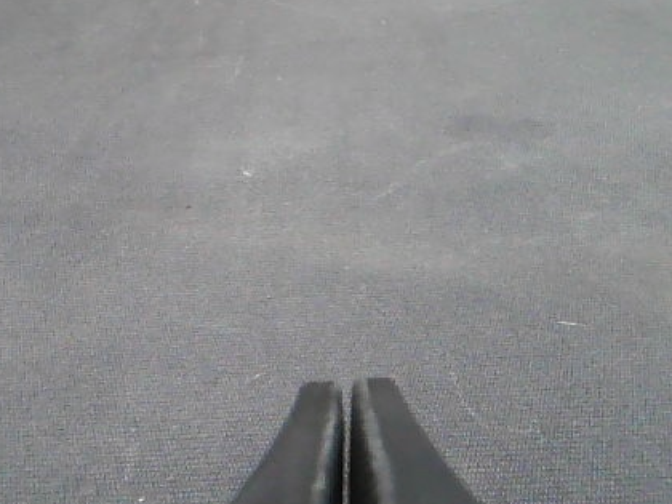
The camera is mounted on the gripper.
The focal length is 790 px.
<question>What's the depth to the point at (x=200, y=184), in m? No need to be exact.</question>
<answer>0.47</answer>
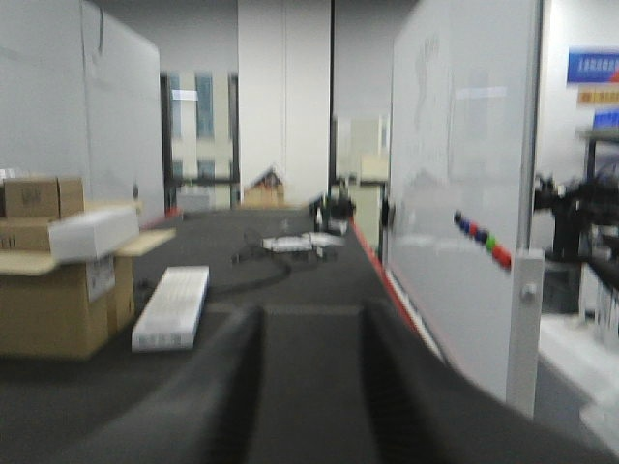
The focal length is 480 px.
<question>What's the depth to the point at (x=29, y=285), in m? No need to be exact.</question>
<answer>1.06</answer>
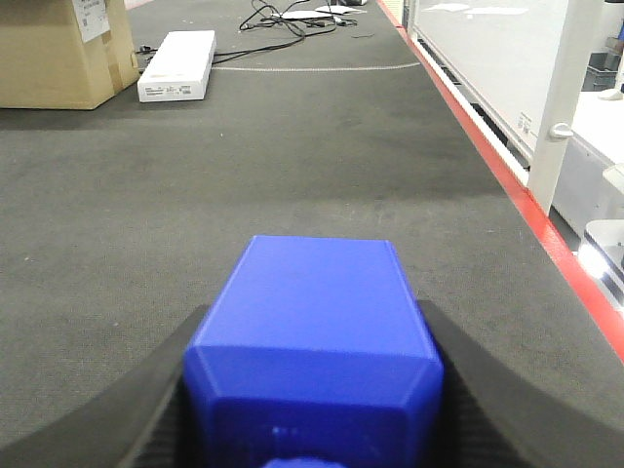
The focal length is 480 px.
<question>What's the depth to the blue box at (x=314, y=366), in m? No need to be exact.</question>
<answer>0.08</answer>
